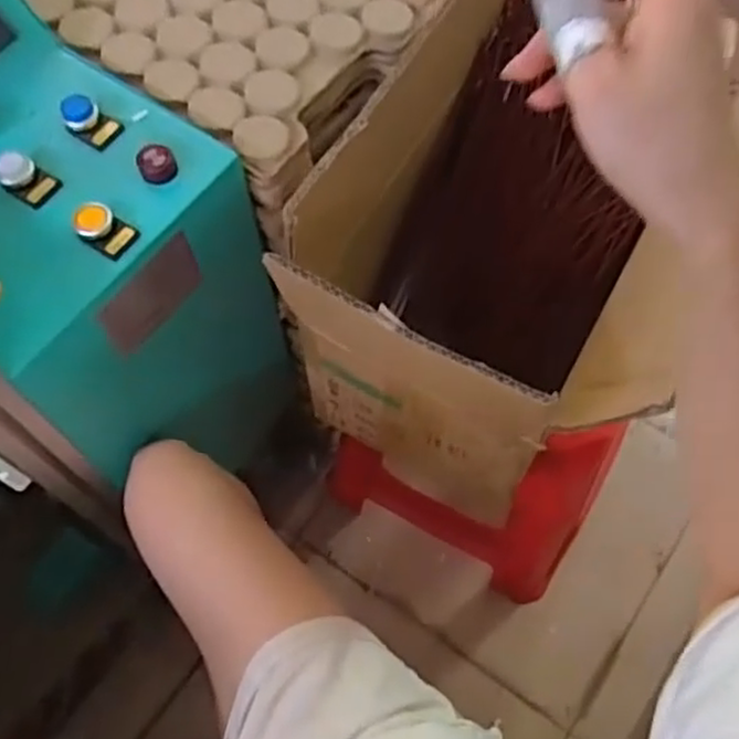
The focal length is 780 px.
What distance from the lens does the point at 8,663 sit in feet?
3.780

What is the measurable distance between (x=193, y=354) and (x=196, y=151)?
193mm

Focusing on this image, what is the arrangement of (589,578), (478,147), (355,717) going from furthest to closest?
(589,578)
(478,147)
(355,717)

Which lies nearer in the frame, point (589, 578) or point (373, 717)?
point (373, 717)

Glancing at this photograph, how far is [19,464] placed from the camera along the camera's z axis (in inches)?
24.67

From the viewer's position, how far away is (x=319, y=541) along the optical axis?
4.121 feet

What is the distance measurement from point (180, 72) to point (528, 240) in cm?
34.5

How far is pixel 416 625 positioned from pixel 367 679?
0.603 meters

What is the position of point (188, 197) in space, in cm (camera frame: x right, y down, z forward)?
(-14.3, -13.6, 64.5)

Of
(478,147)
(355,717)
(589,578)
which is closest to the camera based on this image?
(355,717)

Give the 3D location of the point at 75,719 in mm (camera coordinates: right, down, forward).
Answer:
(-426, 511, 1145)

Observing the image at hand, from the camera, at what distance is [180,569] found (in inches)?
27.16

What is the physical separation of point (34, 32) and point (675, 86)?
585 mm

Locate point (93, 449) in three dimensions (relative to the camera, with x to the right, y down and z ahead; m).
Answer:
(-0.246, 0.072, 0.719)

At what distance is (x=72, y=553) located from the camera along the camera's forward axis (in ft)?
4.062

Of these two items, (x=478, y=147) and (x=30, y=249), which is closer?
(x=30, y=249)

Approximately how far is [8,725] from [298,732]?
739 millimetres

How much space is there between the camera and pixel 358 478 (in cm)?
116.0

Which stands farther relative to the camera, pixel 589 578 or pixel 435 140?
pixel 589 578

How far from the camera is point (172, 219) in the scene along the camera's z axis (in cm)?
63.4

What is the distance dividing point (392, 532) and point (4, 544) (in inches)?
22.85

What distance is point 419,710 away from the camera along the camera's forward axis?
59.6cm

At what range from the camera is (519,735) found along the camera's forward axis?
1082 millimetres
